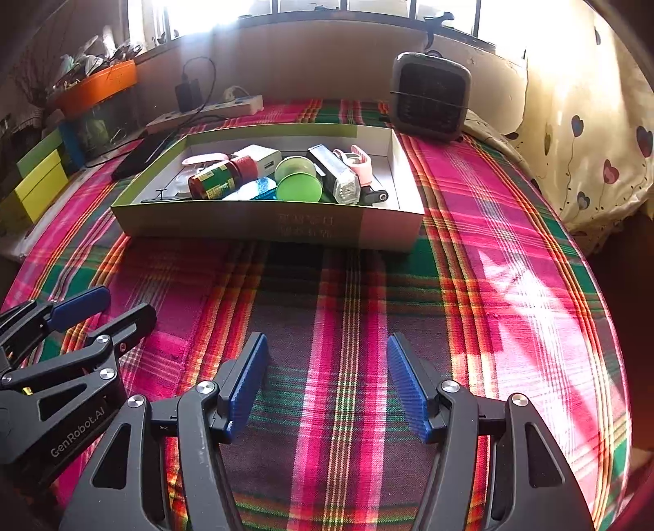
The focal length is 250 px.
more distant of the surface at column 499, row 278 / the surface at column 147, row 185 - the surface at column 147, row 185
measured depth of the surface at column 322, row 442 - 9.5 centimeters
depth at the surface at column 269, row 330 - 12.9 centimeters
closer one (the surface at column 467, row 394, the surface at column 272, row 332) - the surface at column 467, row 394
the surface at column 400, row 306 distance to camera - 13.9 centimeters
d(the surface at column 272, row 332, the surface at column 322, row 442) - 6.2 centimeters
